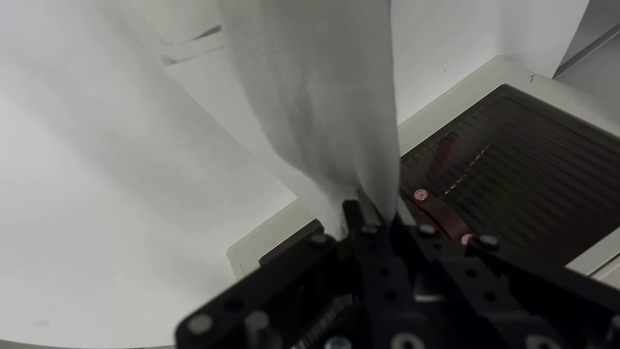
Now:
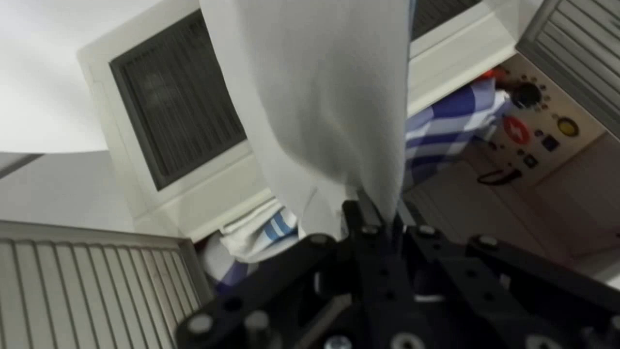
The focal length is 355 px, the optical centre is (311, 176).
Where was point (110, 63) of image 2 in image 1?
[262, 263]
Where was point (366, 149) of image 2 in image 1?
moved
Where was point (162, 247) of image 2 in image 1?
out of view
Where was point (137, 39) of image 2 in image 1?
[287, 238]
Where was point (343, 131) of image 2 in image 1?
moved
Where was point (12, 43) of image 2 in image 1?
[182, 255]
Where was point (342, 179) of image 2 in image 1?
moved
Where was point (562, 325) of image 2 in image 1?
on the gripper
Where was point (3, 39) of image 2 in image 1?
[176, 253]
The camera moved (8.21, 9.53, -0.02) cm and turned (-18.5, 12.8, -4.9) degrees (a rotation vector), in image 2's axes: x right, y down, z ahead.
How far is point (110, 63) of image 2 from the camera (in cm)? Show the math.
Same point in image 1: (262, 263)
Lens distortion: small
Without the rotation = (262, 263) rotated by (18.5, -12.8, 4.9) degrees = (176, 140)
Disparity in y = 140 - 63 = 77 px
Pixels from centre = 140 - 176 = -36 px
Depth = (focal length · move down - pixels from centre · move ahead) / disparity = (355 · 9.53 - (-36) · (-0.02)) / 77 = (3383.15 - 0.72) / 77 = 3382.43 / 77 = 43.9 cm
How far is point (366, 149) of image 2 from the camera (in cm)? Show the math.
Same point in image 1: it moved, so can't triangulate
Depth by eye ≈ 14.8 cm
